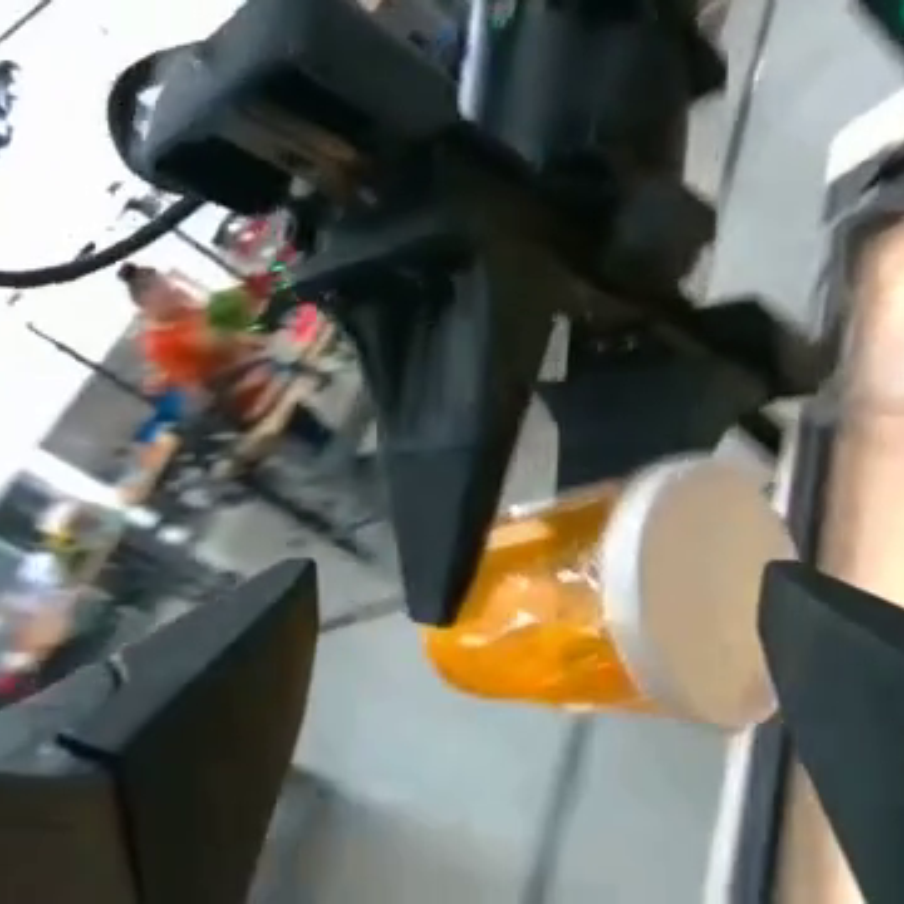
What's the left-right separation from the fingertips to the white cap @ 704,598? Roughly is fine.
My estimate is 3 centimeters right.
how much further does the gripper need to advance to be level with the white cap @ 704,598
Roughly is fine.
2 centimeters from the fingertips.
